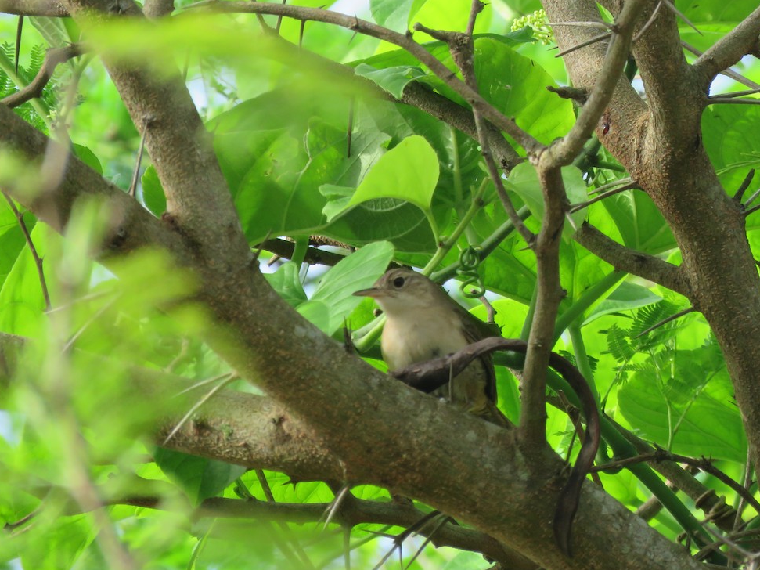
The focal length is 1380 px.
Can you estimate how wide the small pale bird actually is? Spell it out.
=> Six centimetres
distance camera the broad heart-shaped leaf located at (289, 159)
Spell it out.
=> Seventy-three centimetres
